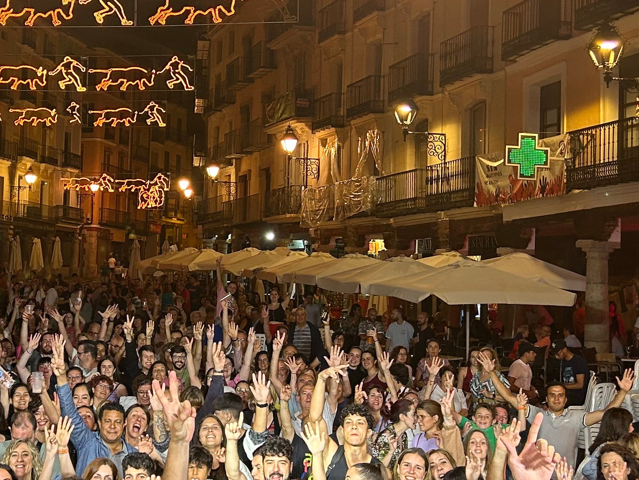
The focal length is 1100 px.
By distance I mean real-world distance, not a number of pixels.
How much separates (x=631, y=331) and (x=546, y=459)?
17452mm

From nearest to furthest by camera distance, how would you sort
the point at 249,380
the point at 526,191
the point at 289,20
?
1. the point at 249,380
2. the point at 289,20
3. the point at 526,191

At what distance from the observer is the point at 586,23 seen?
20470 mm

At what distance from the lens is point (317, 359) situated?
44.2 feet

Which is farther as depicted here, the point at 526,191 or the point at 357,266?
the point at 526,191

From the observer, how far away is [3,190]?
5297 centimetres

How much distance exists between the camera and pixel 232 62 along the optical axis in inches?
1887

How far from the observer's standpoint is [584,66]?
71.7 feet

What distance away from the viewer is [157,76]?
20.8 meters

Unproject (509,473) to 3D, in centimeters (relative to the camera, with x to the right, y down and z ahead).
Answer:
(81, 101, 502)

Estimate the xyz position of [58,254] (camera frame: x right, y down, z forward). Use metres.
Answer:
(-13.77, 0.82, 57.03)

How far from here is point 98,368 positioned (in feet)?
35.1

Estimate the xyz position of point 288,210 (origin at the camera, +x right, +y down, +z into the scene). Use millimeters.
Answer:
(-1165, -1071, 40300)

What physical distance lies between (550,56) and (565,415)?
1467 centimetres

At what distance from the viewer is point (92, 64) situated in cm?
3441

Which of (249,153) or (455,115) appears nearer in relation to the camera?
(455,115)

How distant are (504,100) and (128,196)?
50.2 meters

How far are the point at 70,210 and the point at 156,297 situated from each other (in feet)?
131

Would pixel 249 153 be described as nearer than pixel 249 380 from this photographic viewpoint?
No

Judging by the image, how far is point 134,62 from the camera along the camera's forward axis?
36.2 meters

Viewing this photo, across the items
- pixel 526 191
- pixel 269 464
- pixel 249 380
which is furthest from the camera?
pixel 526 191

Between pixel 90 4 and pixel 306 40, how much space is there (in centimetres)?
2402

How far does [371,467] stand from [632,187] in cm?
1452
